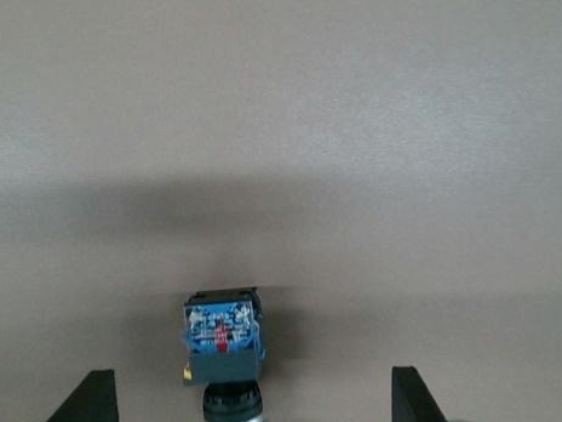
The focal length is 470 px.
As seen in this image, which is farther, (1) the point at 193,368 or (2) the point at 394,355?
(2) the point at 394,355

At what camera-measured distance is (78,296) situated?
250 mm

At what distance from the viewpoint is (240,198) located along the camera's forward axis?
242 millimetres

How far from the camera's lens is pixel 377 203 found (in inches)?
9.40

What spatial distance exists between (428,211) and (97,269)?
0.175m

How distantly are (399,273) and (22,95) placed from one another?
8.47 inches

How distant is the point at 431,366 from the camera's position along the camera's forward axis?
246mm

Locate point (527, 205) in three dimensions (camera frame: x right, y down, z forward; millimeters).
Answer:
(125, -3, 236)

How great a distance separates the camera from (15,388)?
0.839 feet

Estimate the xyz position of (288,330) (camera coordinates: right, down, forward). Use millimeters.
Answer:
(4, 63, 247)

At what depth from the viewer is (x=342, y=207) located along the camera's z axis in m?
0.240

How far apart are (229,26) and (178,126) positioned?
0.185 feet

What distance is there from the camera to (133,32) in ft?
0.773

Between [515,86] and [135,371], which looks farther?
[135,371]

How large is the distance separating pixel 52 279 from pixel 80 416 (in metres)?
0.144

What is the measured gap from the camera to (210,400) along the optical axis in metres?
0.227

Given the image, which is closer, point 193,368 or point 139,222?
point 193,368

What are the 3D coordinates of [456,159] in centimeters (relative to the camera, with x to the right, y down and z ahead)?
(8.8, -2.6, 23.5)

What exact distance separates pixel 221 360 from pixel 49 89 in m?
0.163

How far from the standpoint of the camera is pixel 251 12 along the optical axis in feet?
0.762

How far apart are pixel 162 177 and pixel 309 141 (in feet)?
0.254
